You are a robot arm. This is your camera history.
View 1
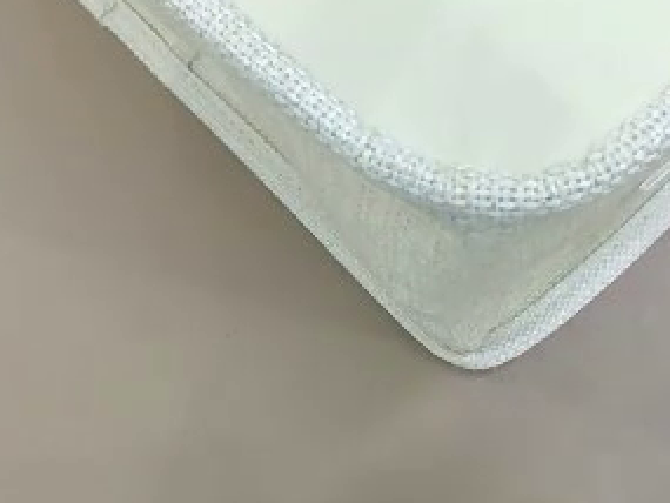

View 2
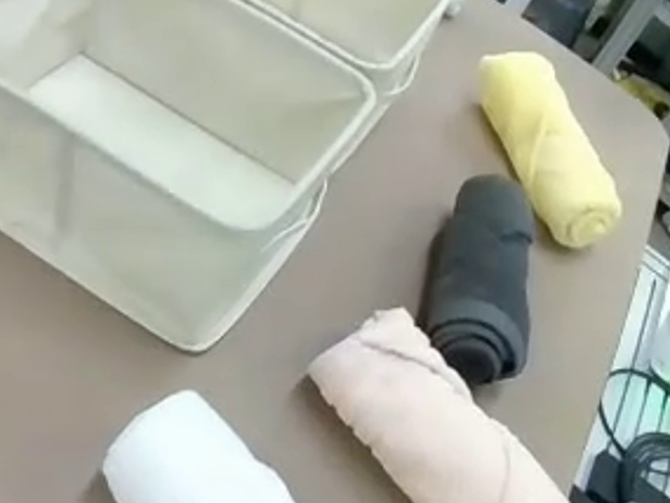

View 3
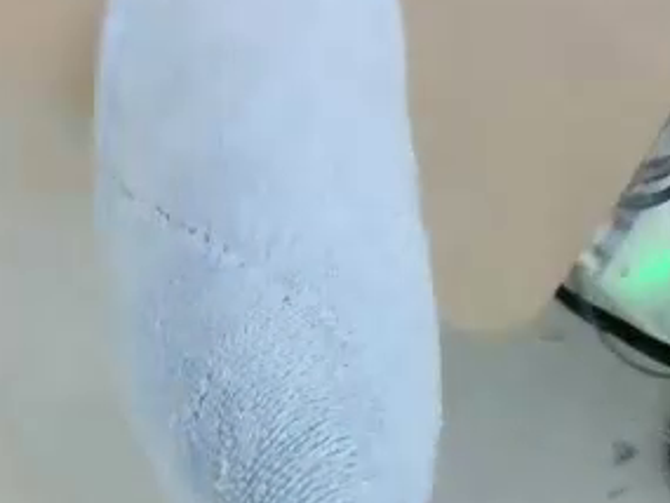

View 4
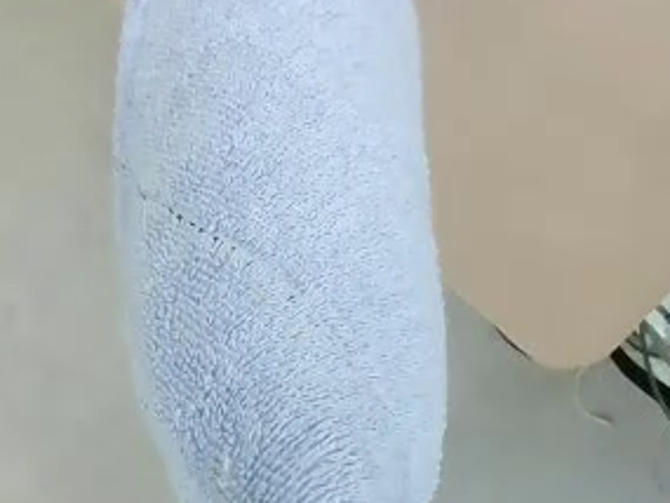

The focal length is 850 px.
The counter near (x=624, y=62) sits 48.0cm from the camera.
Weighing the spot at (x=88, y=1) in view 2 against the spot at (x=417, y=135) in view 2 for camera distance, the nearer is the spot at (x=88, y=1) in view 2.
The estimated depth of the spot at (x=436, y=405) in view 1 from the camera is 24.3cm.
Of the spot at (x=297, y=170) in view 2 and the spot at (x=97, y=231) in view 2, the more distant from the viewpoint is the spot at (x=297, y=170) in view 2.
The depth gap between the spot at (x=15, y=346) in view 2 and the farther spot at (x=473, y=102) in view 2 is 40.0cm.
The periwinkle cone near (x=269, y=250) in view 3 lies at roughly 14.3cm from the camera.
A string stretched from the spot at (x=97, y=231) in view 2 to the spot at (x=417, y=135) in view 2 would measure 41.1cm.
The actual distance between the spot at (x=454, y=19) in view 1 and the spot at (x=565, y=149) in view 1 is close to 5.4cm.
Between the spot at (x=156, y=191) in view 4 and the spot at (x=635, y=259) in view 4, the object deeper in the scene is the spot at (x=635, y=259) in view 4.
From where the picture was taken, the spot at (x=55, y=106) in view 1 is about 28.0cm away.
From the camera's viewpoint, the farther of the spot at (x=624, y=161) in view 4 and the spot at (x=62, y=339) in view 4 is the spot at (x=62, y=339) in view 4.
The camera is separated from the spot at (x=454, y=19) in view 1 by 26.5cm.
